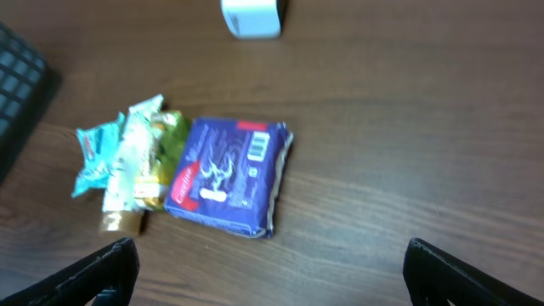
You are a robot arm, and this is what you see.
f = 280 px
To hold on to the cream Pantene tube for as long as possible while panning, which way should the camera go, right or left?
left
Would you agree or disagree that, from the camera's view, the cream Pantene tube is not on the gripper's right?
agree
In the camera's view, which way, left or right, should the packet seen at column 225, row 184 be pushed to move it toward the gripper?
right
